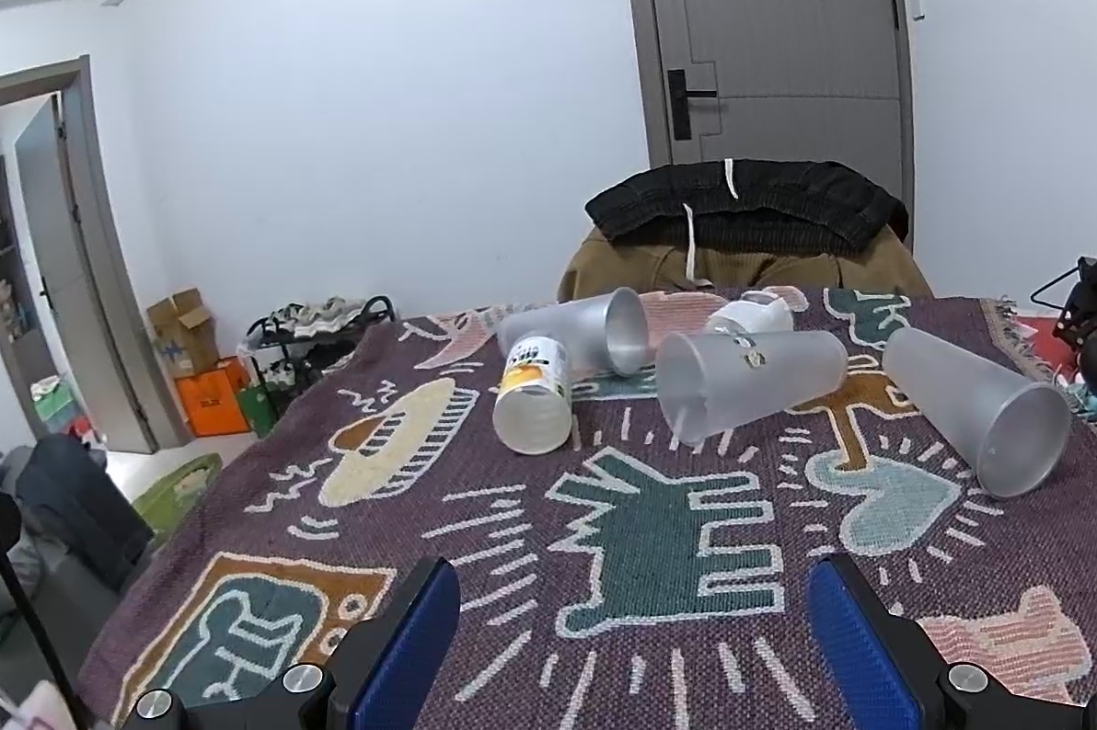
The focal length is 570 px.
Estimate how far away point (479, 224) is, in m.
1.835
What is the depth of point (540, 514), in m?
0.387
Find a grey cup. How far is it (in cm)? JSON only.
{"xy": [583, 332], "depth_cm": 52.4}
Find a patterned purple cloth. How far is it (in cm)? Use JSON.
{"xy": [459, 546], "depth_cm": 36.2}
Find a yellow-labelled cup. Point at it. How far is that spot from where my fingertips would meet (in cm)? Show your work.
Where the fingertips would meet: at (637, 571), depth ≈ 12.9 cm
Yellow-labelled cup: at (535, 392), depth ≈ 42.7 cm
Ahead = object depth - fingertip depth = 42.7 - 12.9 = 29.8 cm
Right of the fingertips ≈ -7.5 cm
Down from the fingertips ≈ -5.4 cm
Straight-line distance = sqrt(ahead^2 + right^2 + down^2) = sqrt(29.8^2 + (-7.5)^2 + (-5.4)^2) = 31.2 cm
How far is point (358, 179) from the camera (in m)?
1.761
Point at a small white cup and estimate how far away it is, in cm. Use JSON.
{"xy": [749, 313], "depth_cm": 50.5}
